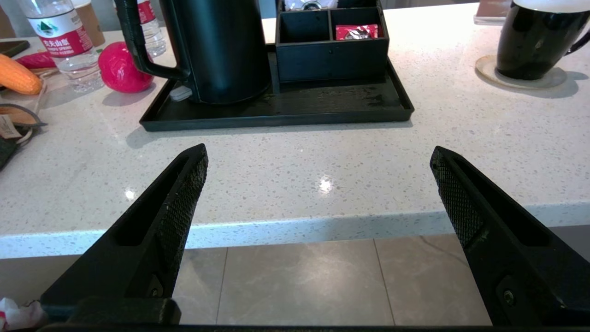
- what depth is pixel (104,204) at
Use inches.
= 12.8
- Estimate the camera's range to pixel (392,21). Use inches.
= 26.0
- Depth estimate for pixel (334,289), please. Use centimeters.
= 108.3
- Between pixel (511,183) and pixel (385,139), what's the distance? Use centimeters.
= 13.8
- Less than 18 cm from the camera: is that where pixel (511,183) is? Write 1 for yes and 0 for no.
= 0
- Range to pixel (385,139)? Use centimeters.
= 37.5
